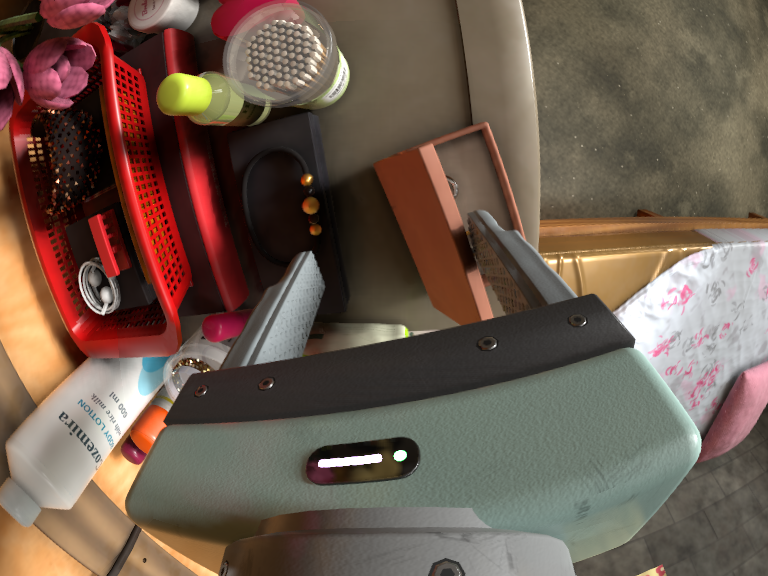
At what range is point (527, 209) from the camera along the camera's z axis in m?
0.24

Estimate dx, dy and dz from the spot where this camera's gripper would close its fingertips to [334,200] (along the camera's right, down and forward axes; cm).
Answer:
(-4.2, -4.5, 6.3)

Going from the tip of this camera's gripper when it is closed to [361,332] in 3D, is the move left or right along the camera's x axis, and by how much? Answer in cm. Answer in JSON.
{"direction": "left", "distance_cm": 2.2}

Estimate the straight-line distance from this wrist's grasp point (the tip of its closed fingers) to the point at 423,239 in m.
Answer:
0.03

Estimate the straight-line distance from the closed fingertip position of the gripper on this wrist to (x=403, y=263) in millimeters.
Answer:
82

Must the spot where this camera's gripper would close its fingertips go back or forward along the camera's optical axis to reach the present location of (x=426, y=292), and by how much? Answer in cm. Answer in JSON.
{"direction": "forward", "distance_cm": 9.0}

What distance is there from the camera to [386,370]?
69 mm

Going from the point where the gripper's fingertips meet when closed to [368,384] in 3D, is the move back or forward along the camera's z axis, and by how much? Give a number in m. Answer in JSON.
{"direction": "back", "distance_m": 0.118}

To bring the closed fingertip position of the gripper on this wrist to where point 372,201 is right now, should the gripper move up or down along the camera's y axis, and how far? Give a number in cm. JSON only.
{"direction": "up", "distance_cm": 4.4}

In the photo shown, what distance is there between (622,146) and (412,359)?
1.49 metres

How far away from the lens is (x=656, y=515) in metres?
1.00

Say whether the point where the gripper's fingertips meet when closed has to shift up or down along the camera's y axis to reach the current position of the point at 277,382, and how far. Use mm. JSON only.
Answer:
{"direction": "down", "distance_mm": 42}

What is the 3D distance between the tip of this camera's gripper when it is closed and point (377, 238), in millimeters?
77

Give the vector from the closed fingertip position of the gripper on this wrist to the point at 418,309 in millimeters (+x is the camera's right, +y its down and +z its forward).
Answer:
(24, 38, 97)

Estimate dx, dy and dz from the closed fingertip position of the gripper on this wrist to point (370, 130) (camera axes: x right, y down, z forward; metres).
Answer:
(-0.014, -0.092, 0.040)

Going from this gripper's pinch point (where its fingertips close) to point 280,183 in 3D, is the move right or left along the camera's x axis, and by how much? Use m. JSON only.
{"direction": "left", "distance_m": 0.075}

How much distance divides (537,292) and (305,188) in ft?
0.55

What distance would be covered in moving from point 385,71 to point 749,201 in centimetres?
216.1

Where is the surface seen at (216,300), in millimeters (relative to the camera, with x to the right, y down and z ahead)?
(-132, 10, 248)

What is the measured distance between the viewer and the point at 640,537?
938 mm
